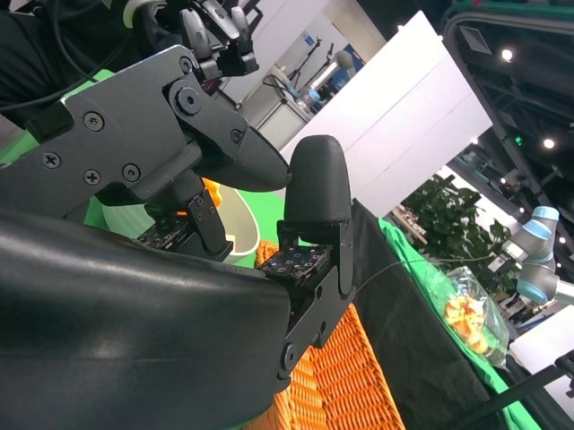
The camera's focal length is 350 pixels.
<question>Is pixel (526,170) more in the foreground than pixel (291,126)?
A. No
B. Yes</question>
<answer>A. No</answer>
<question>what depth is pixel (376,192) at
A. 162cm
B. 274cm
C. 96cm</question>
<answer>B. 274cm</answer>
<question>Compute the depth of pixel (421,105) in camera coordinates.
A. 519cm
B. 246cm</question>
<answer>B. 246cm</answer>
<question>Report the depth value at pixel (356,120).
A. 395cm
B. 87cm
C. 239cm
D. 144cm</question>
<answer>C. 239cm</answer>
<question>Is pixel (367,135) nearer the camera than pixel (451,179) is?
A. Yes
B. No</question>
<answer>A. Yes</answer>
